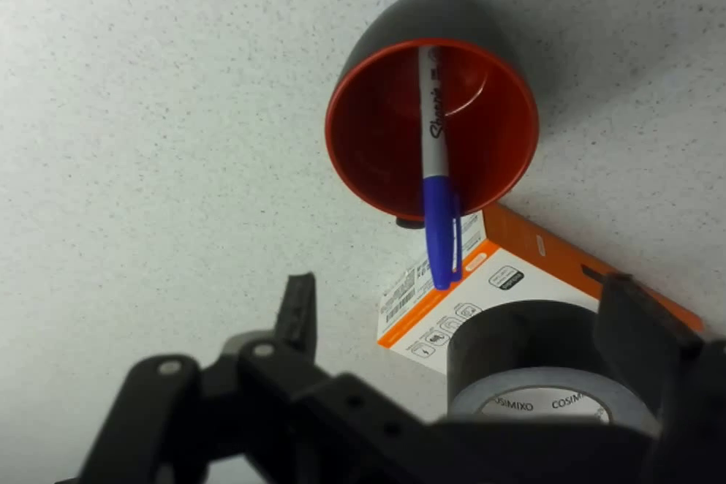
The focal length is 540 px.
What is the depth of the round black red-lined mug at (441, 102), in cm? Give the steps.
Actual span ≈ 8.4 cm
Endpoints: (329, 156), (516, 68)
Span in pixels = sqrt((516 - 329)^2 + (156 - 68)^2) = 207 px
Distance = focal length * actual span / span in pixels = 540 * 8.4 / 207 = 21.9 cm
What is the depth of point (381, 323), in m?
0.390
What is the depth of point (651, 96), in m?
0.286
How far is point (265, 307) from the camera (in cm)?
44.4
